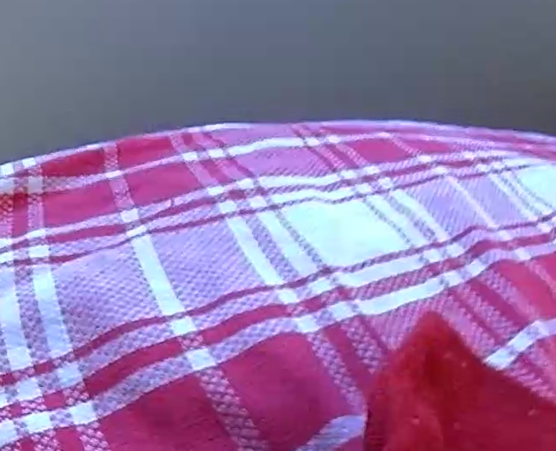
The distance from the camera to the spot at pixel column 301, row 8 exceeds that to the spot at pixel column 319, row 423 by 34.0 inches.
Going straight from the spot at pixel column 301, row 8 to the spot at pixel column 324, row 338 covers 38.0 inches.
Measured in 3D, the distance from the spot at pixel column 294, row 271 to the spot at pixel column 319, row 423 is 2.4 inches.
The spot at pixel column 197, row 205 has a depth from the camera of 8.0 inches.
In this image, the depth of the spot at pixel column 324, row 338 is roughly 6.3 inches.
